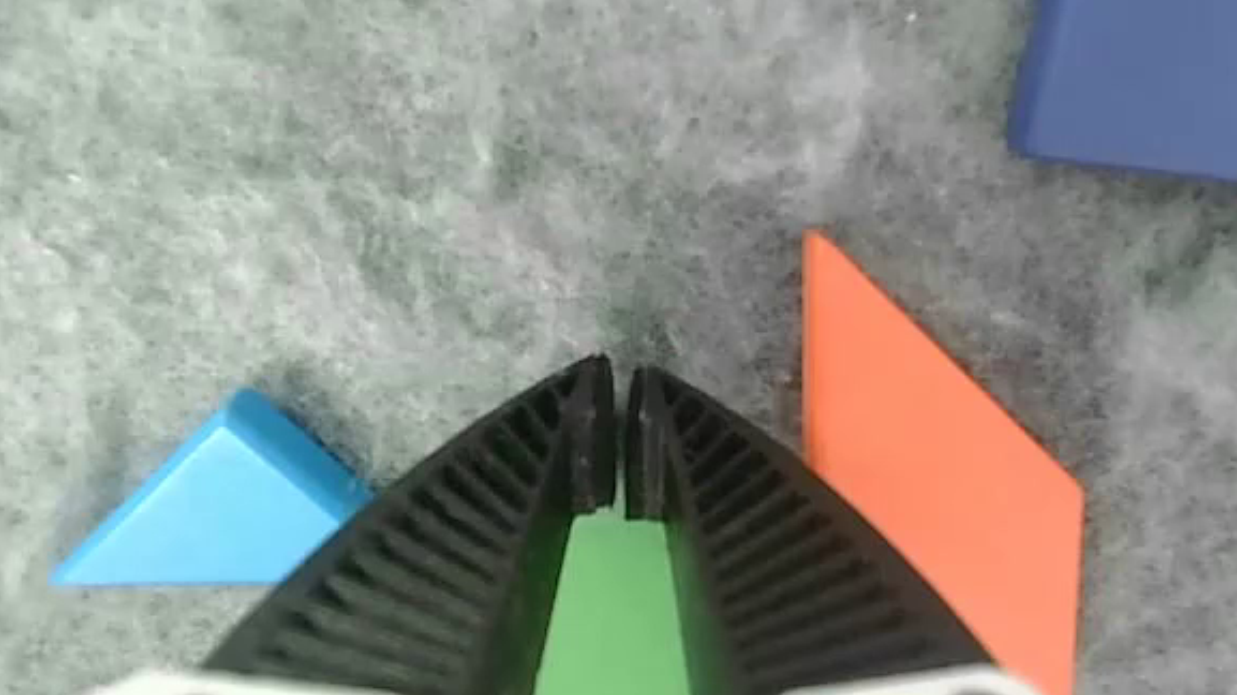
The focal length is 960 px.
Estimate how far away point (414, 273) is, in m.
0.122
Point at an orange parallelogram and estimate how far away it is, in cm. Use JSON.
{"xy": [933, 475], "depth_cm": 11.9}
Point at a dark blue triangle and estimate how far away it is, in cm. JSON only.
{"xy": [1190, 24], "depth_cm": 10.8}
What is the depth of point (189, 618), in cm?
13.6
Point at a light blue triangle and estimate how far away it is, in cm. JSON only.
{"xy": [204, 503], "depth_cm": 12.1}
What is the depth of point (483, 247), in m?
0.122
